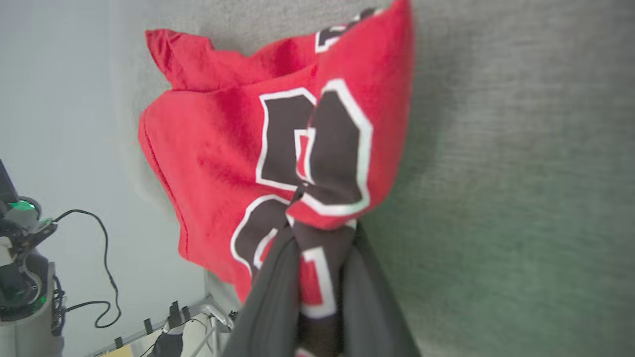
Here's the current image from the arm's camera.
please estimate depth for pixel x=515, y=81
2.9in

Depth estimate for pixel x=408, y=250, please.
4.4in

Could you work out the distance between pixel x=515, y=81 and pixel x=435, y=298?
3.6in

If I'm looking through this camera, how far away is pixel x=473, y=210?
3.6in

